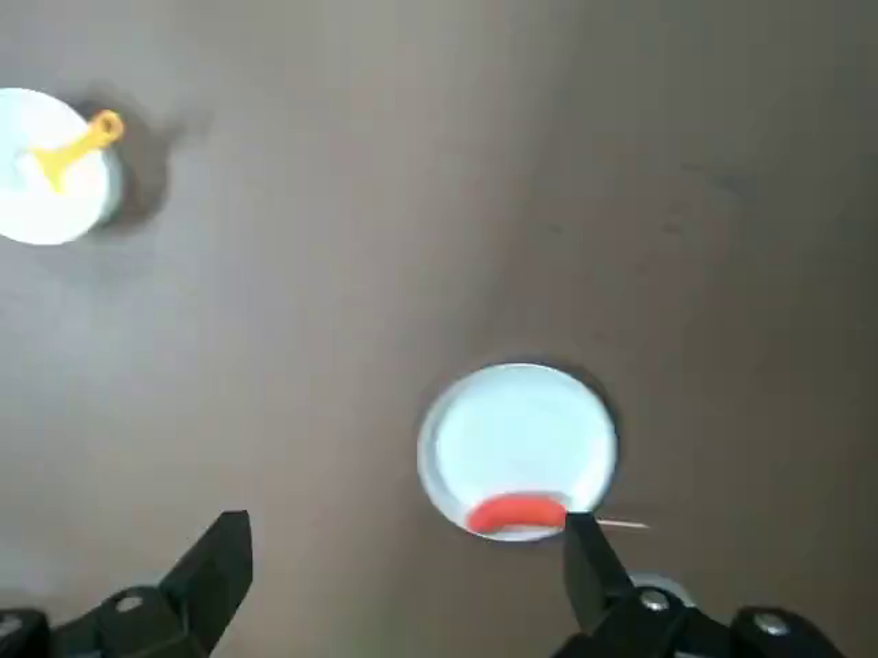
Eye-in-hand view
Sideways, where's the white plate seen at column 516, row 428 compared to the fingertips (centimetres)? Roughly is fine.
Right by 8 cm
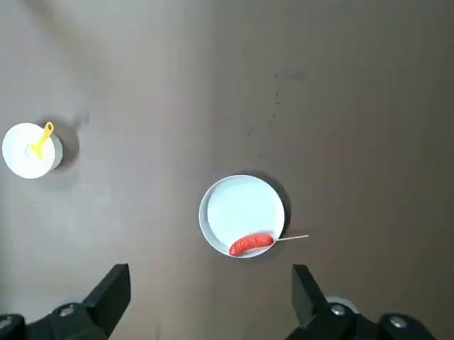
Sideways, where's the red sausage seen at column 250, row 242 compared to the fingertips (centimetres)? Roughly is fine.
Right by 5 cm
